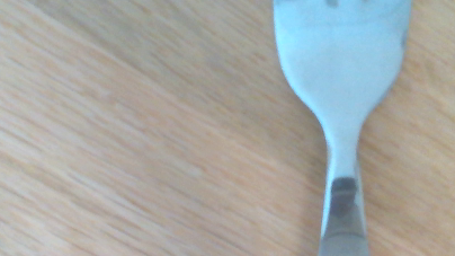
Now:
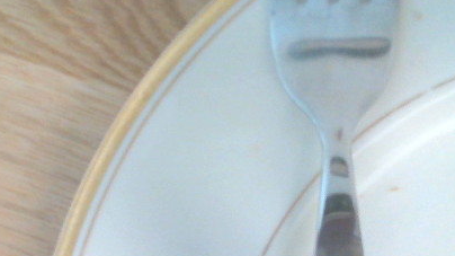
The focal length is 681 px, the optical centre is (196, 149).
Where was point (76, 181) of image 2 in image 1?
out of view
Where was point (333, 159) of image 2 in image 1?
moved
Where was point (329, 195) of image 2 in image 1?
moved
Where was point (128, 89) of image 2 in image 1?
out of view
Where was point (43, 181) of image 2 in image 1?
out of view
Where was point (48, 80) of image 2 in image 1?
out of view
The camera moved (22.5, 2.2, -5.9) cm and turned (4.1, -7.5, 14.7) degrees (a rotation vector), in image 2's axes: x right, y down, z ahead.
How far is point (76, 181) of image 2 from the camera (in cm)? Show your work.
Match in image 1: out of view, so can't triangulate
Depth by eye ~ 17.4 cm
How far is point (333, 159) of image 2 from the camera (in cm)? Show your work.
Match in image 1: it moved, so can't triangulate
Depth by eye ~ 14.3 cm
